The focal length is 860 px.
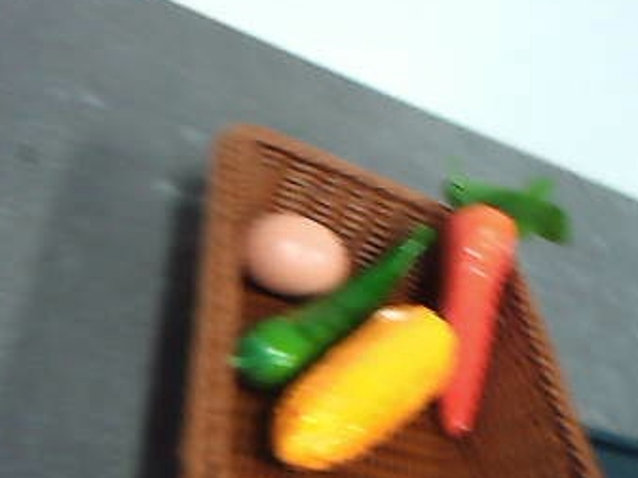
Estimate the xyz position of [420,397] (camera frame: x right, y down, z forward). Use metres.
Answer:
(0.048, 0.075, 0.401)

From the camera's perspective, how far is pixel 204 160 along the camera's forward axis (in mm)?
567

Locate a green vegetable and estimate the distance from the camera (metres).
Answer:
(325,317), 0.420 metres

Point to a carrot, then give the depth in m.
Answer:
(469,310), 0.460 m

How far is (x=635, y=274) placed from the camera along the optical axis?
0.765 m

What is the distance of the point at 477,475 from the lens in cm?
42.2

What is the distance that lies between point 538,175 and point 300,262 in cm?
46.1

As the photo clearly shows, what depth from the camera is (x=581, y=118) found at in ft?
2.839

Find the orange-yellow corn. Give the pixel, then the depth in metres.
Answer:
(363, 386), 0.372 metres

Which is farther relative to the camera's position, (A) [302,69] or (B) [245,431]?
(A) [302,69]

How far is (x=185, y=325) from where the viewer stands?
43.6 cm

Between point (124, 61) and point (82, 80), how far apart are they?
5.3cm

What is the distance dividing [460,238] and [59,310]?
216 millimetres

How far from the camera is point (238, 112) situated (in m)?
0.641

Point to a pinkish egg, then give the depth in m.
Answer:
(297,253), 0.446 m

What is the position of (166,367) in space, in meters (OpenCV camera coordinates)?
(-0.072, 0.061, 0.407)

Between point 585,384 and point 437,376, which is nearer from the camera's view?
point 437,376

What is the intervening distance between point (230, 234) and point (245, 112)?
264 millimetres

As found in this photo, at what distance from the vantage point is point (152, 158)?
21.30 inches

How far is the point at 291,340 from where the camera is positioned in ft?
1.272
